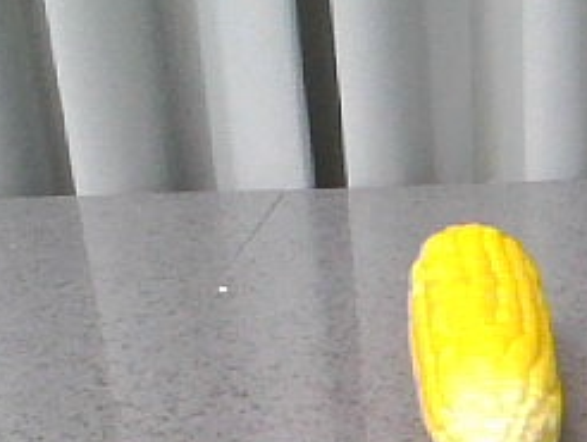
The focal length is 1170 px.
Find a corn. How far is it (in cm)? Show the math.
Location: (490, 359)
Edges: (416, 379), (558, 359)
Apparent size = √((558 − 416)² + (379 − 359)²) = 143 px
Physical size ≈ 4.4 cm
Depth = focal length × physical size ÷ apparent size = 1170 × 4.4 ÷ 143 = 36.0 cm
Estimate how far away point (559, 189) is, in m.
0.715
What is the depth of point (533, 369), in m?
0.349
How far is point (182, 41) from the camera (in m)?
0.740
